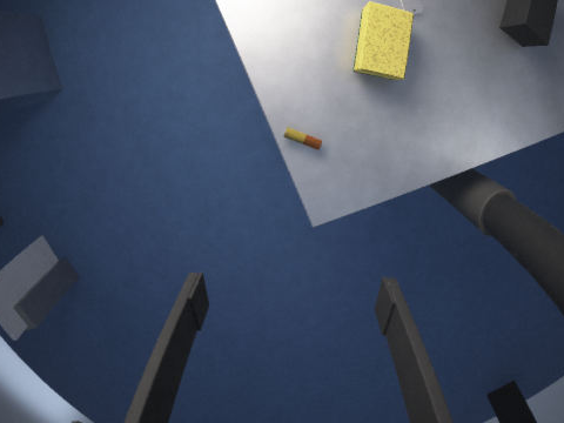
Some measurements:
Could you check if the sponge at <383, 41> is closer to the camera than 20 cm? Nope.
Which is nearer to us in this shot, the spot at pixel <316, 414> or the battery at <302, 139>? The battery at <302, 139> is closer to the camera.
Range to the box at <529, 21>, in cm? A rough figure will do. 22 cm.
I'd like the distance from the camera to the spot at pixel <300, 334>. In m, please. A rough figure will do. Roughly 1.57 m from the viewpoint.
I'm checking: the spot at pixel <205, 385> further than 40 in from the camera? Yep.
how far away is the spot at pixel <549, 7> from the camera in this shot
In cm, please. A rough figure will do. 20 cm or so.
